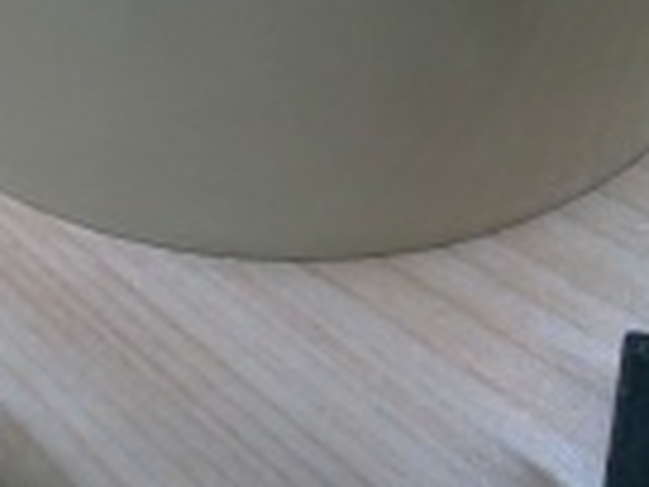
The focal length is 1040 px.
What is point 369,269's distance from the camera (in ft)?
0.407

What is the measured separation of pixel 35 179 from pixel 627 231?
0.232ft

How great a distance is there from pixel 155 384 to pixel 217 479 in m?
0.013

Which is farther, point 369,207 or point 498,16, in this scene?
point 369,207

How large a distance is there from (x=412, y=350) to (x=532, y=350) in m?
0.013

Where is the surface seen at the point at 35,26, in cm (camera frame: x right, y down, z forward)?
(-2.7, -2.0, 9.6)

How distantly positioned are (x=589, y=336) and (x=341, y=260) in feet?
0.096

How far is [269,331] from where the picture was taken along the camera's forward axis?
0.387 ft

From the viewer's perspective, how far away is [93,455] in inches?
4.20

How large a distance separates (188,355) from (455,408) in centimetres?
3.0

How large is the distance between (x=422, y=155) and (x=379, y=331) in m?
0.021

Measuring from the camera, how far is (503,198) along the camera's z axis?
123mm

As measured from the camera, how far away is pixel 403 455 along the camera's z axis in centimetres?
11.1

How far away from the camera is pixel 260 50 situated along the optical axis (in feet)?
0.310

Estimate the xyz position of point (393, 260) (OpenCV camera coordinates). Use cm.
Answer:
(0.8, 0.2, 12.5)

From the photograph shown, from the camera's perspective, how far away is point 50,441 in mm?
107

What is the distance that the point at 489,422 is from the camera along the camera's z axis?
0.376 ft

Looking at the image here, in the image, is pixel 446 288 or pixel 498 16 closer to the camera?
pixel 498 16

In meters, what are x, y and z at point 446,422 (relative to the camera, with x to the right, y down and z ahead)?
(0.013, 0.019, 0.114)

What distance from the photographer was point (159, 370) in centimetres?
11.3
